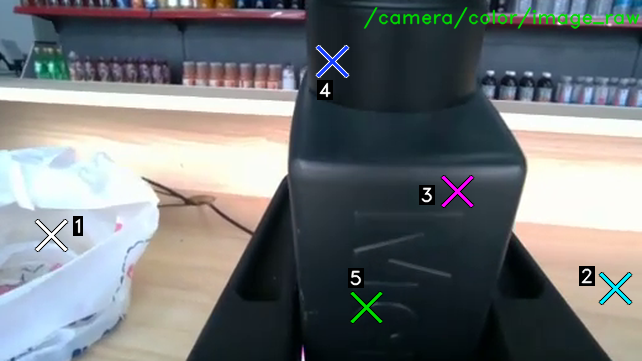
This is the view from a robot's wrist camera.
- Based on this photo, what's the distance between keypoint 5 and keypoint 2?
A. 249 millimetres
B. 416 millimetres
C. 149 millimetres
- B.
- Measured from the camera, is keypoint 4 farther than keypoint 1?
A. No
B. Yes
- A.
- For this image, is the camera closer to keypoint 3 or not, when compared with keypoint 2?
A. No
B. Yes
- B.
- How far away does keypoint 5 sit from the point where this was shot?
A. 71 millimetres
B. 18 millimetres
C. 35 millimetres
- A.
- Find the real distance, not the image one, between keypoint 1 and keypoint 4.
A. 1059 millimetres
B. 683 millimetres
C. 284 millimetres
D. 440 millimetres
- D.
